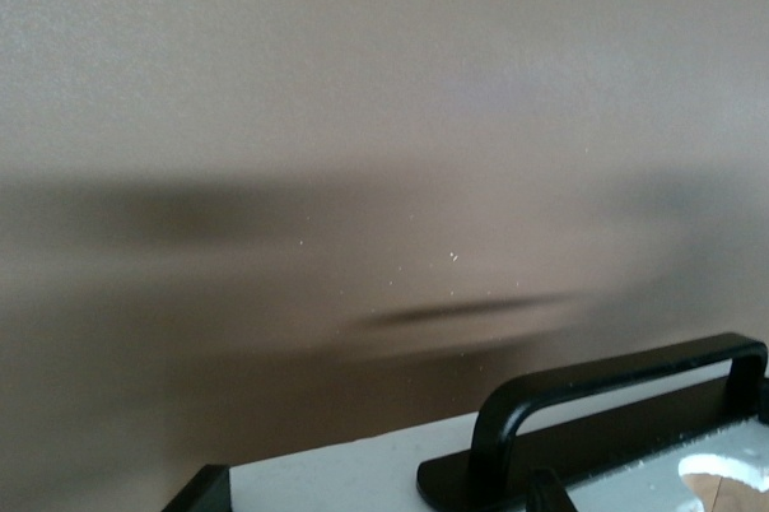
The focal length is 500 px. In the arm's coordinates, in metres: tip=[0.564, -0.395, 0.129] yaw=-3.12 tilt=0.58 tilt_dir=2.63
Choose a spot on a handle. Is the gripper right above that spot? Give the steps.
Handle: pixel (611, 385)
Going straight down, the gripper lands at: (366, 457)
Error right in the picture ≈ 0.080 m
Error up in the picture ≈ 0.023 m
Picture right, in the arm's axes = (cos(yaw), sin(yaw)) = (cos(-3.12), sin(-3.12)) = (-1.000, -0.022)
Picture up, in the arm's axes = (-sin(yaw), cos(yaw)) = (0.022, -1.000)
Move = error right × picture right + error up × picture up = 0.080 × (-1.000, -0.022) + 0.023 × (0.022, -1.000) = (-0.079, -0.025) m
Goal = tip + move = (0.564, -0.395) + (-0.079, -0.025) = (0.485, -0.420) m
Length of the move = √((-0.079)² + (-0.025)²) = 0.083 m
Lined up (within 0.02 m)? 0.083 ≥ 0.02, so no
